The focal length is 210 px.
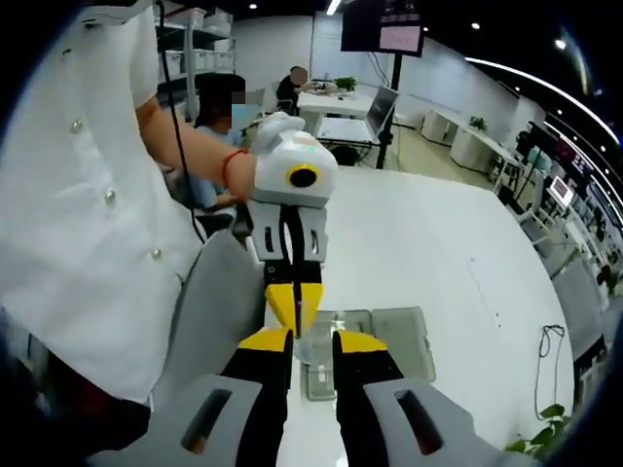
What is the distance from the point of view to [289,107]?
2.961 meters

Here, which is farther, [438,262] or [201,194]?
[201,194]

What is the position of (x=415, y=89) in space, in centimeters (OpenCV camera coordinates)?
(240.3, -346.7, 343.4)

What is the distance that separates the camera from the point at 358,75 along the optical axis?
3.519 m

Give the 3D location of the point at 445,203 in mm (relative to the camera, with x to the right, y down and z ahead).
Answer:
(530, -138, 691)

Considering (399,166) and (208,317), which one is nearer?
(208,317)

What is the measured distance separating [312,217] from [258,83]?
4.900 metres

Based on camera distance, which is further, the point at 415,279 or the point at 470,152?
the point at 470,152

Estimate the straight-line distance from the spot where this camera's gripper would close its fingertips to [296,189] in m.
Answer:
0.122

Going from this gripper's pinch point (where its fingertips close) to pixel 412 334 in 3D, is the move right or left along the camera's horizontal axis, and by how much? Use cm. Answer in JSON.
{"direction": "right", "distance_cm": 19.0}

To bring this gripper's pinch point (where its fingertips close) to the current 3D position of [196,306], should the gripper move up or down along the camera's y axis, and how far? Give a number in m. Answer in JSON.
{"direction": "down", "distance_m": 0.041}

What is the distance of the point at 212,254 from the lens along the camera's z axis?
31.3cm

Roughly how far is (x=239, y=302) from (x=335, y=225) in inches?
12.94

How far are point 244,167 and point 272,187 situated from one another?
73mm

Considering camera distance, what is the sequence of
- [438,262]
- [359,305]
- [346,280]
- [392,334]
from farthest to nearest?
[438,262]
[346,280]
[359,305]
[392,334]

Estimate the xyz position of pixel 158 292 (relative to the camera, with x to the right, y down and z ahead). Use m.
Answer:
(-0.175, 0.061, 0.180)

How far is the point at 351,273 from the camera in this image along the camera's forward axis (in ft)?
1.504

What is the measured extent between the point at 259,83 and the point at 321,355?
4.983m

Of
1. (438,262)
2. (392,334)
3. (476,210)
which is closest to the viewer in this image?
(392,334)

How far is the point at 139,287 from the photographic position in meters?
0.153

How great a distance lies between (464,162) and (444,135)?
3.903 feet

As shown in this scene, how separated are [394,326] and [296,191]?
0.316 meters

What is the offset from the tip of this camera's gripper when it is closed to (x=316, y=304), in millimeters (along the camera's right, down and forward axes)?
(0, -5, 45)

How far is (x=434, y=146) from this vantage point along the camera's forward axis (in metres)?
3.583

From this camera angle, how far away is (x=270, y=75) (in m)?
3.406

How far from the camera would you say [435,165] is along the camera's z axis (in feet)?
9.091

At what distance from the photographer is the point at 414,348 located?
316 mm
